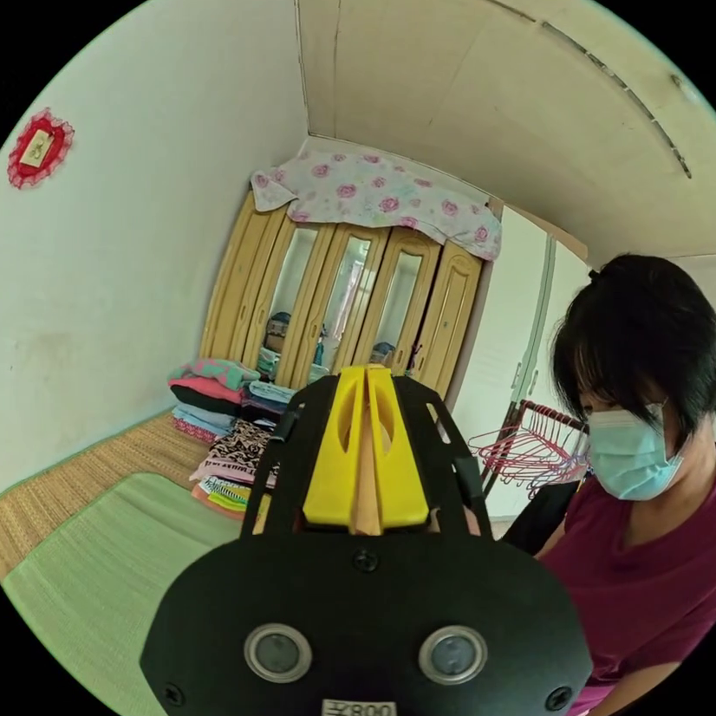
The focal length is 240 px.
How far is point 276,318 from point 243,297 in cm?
28.7

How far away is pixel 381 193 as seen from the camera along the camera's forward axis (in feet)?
5.241

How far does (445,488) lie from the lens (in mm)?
64

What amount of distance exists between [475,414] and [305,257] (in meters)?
1.862

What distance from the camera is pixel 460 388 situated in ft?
6.098

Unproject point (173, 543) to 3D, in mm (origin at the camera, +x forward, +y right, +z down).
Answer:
(507, -610, 585)

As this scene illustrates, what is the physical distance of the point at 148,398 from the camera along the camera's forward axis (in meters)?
1.090

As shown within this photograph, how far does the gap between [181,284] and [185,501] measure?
1.185 metres

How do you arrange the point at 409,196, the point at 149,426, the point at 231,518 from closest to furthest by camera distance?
the point at 231,518, the point at 149,426, the point at 409,196

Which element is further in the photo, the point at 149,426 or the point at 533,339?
the point at 533,339

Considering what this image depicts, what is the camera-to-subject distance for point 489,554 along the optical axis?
1.63 inches

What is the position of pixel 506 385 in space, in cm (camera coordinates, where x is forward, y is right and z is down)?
(194.2, 133.3, 22.7)

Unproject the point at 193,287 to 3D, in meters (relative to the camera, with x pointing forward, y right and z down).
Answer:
(1.353, -1.062, -0.472)

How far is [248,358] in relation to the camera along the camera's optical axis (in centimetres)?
167.9

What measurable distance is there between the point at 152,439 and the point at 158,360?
462 millimetres

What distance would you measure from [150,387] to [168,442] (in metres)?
0.348

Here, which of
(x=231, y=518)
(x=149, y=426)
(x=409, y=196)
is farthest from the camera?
(x=409, y=196)

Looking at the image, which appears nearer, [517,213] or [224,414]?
[224,414]

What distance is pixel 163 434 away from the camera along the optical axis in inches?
41.09

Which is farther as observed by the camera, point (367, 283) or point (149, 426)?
point (367, 283)

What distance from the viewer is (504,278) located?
1855mm

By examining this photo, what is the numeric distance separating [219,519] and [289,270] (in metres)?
1.597

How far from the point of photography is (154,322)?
1064 millimetres
